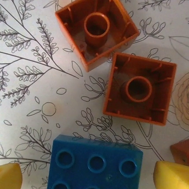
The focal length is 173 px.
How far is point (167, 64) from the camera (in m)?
0.084
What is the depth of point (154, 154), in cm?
10.8
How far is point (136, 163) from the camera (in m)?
0.085
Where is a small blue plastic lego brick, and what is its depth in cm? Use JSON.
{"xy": [95, 178], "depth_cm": 8.7}
